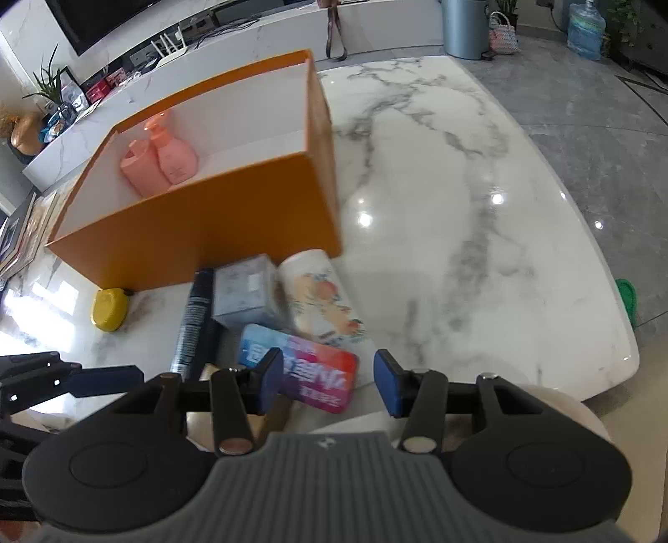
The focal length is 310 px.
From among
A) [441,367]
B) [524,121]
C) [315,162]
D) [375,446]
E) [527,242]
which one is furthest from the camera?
[524,121]

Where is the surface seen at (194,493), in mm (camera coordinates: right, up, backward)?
(-24, -37, -42)

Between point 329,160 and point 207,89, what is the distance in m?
0.195

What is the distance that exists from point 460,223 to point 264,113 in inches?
10.63

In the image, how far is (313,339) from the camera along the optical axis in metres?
0.224

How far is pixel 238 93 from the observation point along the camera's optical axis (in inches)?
12.61

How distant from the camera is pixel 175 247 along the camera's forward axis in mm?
245

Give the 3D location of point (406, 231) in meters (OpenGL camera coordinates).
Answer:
(0.070, 0.045, -0.275)

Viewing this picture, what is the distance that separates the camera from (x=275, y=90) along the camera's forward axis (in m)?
0.322

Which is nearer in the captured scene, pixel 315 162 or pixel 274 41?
pixel 315 162

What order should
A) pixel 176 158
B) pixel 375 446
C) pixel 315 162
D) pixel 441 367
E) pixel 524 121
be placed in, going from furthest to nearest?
pixel 524 121, pixel 176 158, pixel 441 367, pixel 315 162, pixel 375 446

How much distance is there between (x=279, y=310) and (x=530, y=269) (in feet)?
0.699

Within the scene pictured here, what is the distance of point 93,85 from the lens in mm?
1325

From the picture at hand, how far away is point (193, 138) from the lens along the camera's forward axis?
0.368m

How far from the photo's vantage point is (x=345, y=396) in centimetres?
19.4

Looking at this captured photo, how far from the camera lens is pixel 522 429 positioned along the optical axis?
56 mm

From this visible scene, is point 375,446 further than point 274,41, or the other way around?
point 274,41

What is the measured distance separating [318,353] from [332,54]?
1684 millimetres

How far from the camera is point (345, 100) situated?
0.402m

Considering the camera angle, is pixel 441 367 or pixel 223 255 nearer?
pixel 441 367

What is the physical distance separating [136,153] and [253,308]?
287mm

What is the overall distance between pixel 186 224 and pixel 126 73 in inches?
83.26

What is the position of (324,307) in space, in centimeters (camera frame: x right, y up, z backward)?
(-0.3, -1.9, -23.3)
